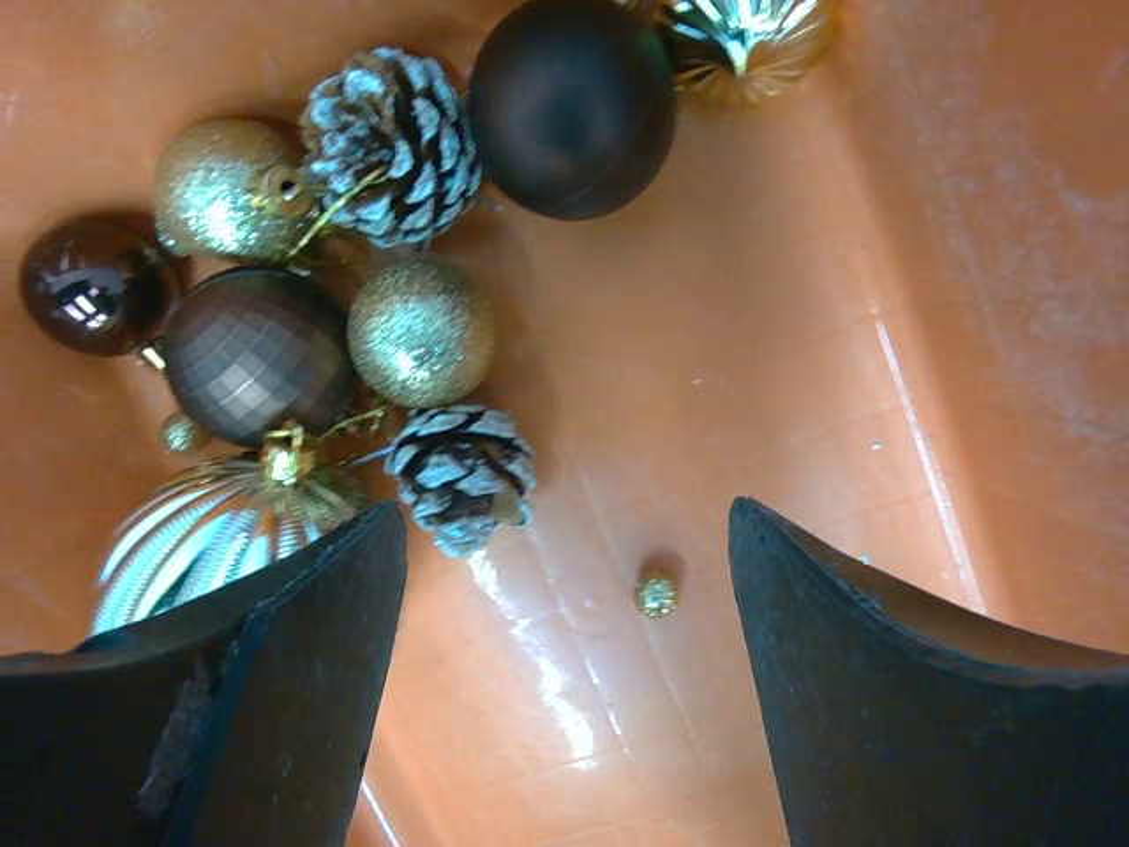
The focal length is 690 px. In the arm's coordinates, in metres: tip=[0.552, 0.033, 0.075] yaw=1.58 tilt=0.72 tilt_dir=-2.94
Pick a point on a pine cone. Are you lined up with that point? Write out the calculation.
Pine cone: pixel (390, 113)
Where the gripper would land if it went straight down: (598, 463)
Error right in the picture: about -0.039 m
Error up in the picture: about 0.087 m
Picture right, in the arm's axes = (cos(yaw), sin(yaw)) = (cos(1.58), sin(1.58)) = (-0.009, 1.000)
Picture up, in the arm's axes = (-sin(yaw), cos(yaw)) = (-1.000, -0.009)
Move = error right * picture right + error up * picture up = -0.039 * (-0.009, 1.000) + 0.087 * (-1.000, -0.009) = (-0.087, -0.040) m
New position = tip + move = (0.552, 0.033) + (-0.087, -0.040) = (0.465, -0.007) m
Distance to move = sqrt((-0.087)^2 + (-0.040)^2) = 0.096 m
Lined up (within 0.02 m)? 0.096 >= 0.02, so no
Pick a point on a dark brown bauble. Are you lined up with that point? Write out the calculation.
Dark brown bauble: pixel (574, 104)
Where the gripper would land if it went straight down: (598, 463)
Error right in the picture: about 0.002 m
Error up in the picture: about 0.087 m
Picture right, in the arm's axes = (cos(yaw), sin(yaw)) = (cos(1.58), sin(1.58)) = (-0.009, 1.000)
Picture up, in the arm's axes = (-sin(yaw), cos(yaw)) = (-1.000, -0.009)
Move = error right * picture right + error up * picture up = 0.002 * (-0.009, 1.000) + 0.087 * (-1.000, -0.009) = (-0.087, 0.001) m
New position = tip + move = (0.552, 0.033) + (-0.087, 0.001) = (0.465, 0.034) m
Distance to move = sqrt((-0.087)^2 + 0.001^2) = 0.087 m
Lined up (within 0.02 m)? 0.087 >= 0.02, so no
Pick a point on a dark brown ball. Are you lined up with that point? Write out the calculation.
Dark brown ball: pixel (99, 286)
Where the gripper would land if it went straight down: (598, 463)
Error right in the picture: about -0.128 m
Error up in the picture: about 0.052 m
Picture right, in the arm's axes = (cos(yaw), sin(yaw)) = (cos(1.58), sin(1.58)) = (-0.009, 1.000)
Picture up, in the arm's axes = (-sin(yaw), cos(yaw)) = (-1.000, -0.009)
Move = error right * picture right + error up * picture up = -0.128 * (-0.009, 1.000) + 0.052 * (-1.000, -0.009) = (-0.051, -0.128) m
New position = tip + move = (0.552, 0.033) + (-0.051, -0.128) = (0.501, -0.095) m
Distance to move = sqrt((-0.051)^2 + (-0.128)^2) = 0.138 m
Lined up (within 0.02 m)? 0.138 >= 0.02, so no
